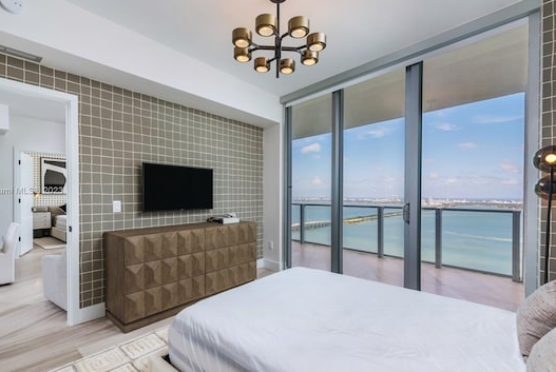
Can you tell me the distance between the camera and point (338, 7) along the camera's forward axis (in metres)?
2.37

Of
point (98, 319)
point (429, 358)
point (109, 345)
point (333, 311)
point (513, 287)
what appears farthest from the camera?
point (513, 287)

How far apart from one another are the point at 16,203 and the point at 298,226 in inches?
205

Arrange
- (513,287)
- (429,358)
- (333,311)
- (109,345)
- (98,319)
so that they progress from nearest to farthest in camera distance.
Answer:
(429,358), (333,311), (109,345), (98,319), (513,287)

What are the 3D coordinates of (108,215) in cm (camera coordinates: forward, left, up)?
(281, 181, -32)

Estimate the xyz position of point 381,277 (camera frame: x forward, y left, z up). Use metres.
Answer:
(3.56, -1.33, -1.19)

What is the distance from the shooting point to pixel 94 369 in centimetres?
190

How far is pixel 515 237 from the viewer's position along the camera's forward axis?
10.4 ft

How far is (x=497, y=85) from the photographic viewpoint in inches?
111

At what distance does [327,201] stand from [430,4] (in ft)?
7.91

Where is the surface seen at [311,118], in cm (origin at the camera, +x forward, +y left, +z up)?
(429, -51, 105)

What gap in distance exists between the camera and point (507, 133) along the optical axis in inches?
106

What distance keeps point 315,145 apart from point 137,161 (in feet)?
8.02

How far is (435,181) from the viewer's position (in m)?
3.03

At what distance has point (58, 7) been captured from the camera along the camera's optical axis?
7.05 ft

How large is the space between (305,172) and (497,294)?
2711mm

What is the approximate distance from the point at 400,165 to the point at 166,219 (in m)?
2.88

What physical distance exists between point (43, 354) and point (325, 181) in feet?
11.4

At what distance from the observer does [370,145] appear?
3.52 metres

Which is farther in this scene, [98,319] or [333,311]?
[98,319]

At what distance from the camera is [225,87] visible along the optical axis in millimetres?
3499

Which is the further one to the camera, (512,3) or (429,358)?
(512,3)
